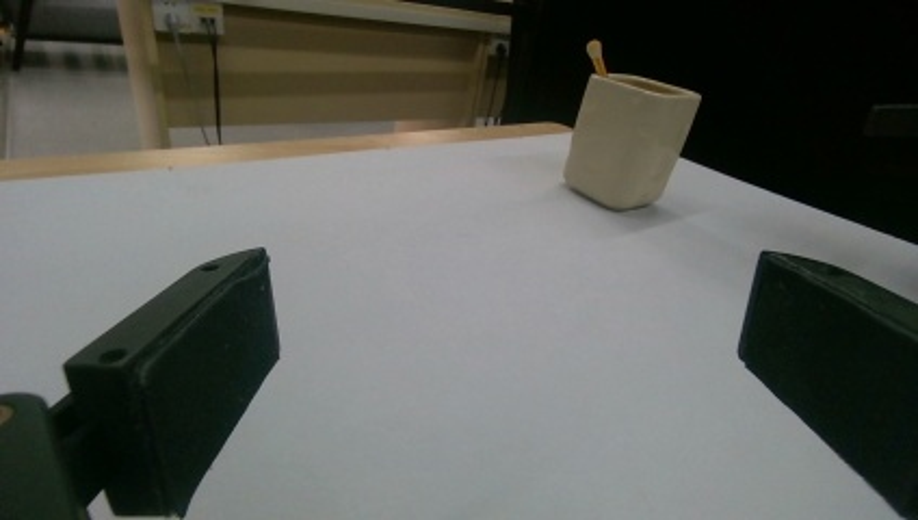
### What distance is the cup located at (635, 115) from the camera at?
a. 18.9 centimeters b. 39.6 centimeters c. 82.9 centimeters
b

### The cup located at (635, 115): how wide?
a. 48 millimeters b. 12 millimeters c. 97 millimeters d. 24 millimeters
c

